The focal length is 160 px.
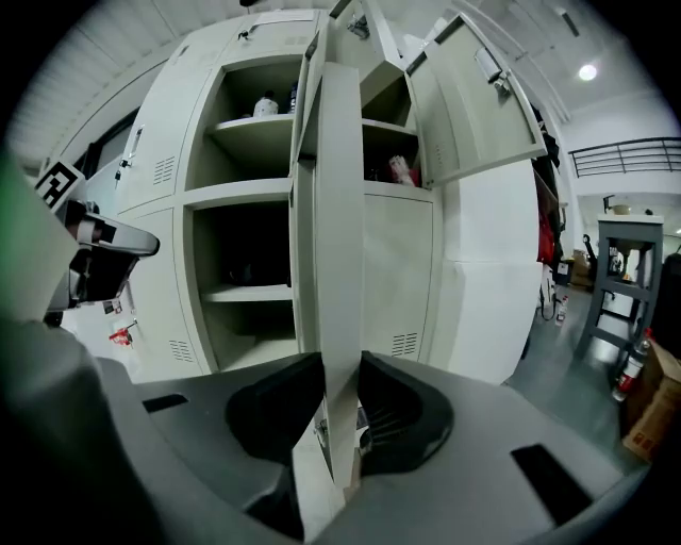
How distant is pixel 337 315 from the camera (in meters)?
0.087

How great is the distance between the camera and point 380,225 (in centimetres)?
31.6

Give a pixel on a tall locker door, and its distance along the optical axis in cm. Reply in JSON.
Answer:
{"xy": [337, 213], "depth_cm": 7.8}

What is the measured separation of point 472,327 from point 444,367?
135mm

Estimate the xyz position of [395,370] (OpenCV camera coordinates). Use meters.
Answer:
(0.027, 0.049, 0.072)

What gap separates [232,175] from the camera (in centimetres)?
45.6

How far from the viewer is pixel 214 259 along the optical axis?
389 millimetres

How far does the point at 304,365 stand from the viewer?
8.1cm

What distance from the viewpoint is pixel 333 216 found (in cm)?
7.8

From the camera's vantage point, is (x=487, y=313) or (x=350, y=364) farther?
(x=487, y=313)

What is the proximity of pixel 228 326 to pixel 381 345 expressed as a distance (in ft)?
1.533

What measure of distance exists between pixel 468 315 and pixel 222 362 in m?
0.672

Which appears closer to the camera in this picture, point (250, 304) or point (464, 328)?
point (464, 328)

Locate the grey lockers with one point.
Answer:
(255,213)

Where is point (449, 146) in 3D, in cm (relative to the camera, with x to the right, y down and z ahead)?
(21.2, -25.0, 23.3)

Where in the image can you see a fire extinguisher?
(634,367)

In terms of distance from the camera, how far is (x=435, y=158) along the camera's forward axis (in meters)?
0.277

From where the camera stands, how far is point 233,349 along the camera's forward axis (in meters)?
0.424

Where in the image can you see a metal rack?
(624, 278)

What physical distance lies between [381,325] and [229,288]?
0.399 metres

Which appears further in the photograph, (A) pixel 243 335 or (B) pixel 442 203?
(A) pixel 243 335
